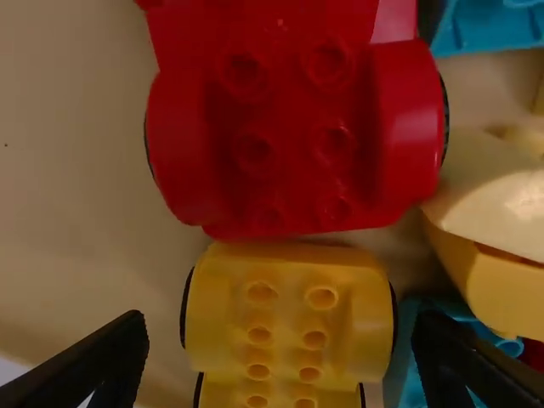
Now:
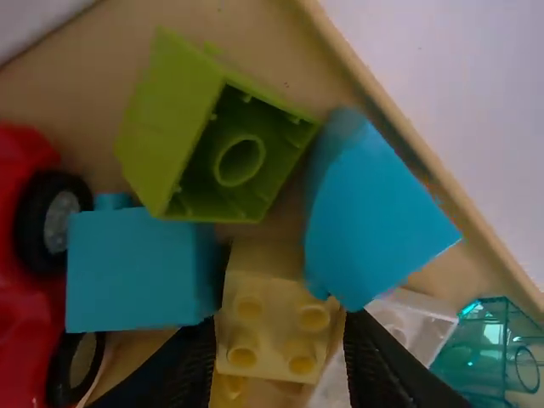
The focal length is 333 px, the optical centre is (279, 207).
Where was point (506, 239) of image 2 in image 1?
out of view
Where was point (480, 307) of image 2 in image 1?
out of view
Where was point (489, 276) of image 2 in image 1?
out of view
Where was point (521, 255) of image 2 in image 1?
out of view
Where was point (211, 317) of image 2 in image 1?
on the gripper
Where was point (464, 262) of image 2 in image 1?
out of view
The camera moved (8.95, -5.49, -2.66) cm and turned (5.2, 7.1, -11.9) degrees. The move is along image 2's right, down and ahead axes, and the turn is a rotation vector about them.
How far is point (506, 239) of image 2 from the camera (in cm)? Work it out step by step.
Same point in image 1: out of view, so can't triangulate
Depth by eye ≈ 10.6 cm
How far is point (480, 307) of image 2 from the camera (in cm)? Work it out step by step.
Same point in image 1: out of view, so can't triangulate
Depth by eye ≈ 11.1 cm
